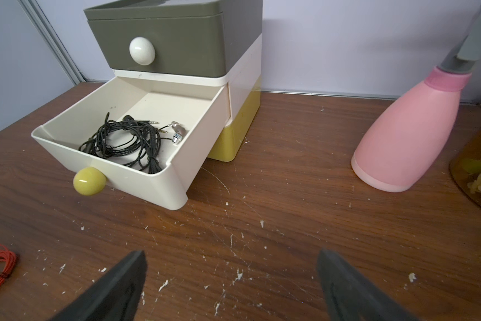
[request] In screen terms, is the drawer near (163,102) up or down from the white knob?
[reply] Down
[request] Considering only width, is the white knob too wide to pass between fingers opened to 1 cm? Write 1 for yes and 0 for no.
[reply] 1
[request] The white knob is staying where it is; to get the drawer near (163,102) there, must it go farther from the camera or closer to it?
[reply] Closer
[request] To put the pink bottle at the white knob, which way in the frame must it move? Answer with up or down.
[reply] Up
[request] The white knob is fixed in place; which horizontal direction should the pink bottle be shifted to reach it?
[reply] Left
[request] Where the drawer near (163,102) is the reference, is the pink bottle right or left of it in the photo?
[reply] Right
